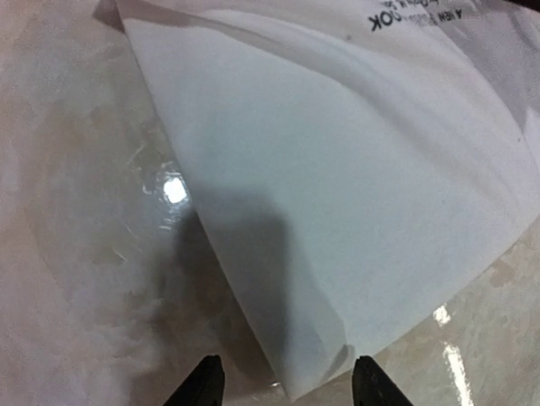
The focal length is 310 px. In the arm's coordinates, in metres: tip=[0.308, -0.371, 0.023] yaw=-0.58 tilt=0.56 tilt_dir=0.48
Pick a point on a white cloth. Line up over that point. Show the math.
White cloth: at (368, 147)
Going straight down, the gripper lands at: (283, 364)
Error right in the picture ≈ 0.035 m
Error up in the picture ≈ 0.079 m
Picture right, in the arm's axes = (cos(yaw), sin(yaw)) = (cos(-0.58), sin(-0.58)) = (0.836, -0.548)
Picture up, in the arm's axes = (-sin(yaw), cos(yaw)) = (0.548, 0.836)
Move = error right · picture right + error up · picture up = 0.035 · (0.836, -0.548) + 0.079 · (0.548, 0.836) = (0.073, 0.047) m
Target = tip + move = (0.308, -0.371) + (0.073, 0.047) = (0.381, -0.324) m
Length of the move = √(0.073² + 0.047²) = 0.087 m
Lined up to begin with (within 0.02 m)? 0.087 ≥ 0.02, so no
